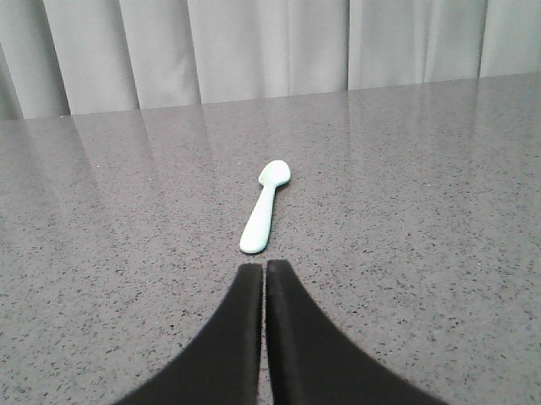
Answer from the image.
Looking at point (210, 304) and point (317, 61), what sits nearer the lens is point (210, 304).
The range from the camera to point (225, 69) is 30.4 inches.
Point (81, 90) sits 31.5 inches from the camera.
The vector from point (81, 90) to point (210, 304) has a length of 25.7 inches.
